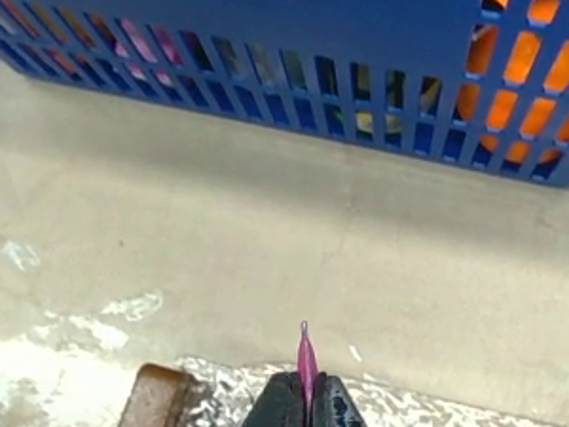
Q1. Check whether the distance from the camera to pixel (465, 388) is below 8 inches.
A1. No.

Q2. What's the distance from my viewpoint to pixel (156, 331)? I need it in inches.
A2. 15.1 inches.

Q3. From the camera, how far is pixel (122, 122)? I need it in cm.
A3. 43.8 centimeters.

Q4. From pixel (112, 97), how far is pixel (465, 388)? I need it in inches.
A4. 10.1 inches.

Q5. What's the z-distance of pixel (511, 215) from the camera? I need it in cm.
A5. 38.4 centimeters.

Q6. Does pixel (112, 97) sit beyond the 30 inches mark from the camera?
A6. No.

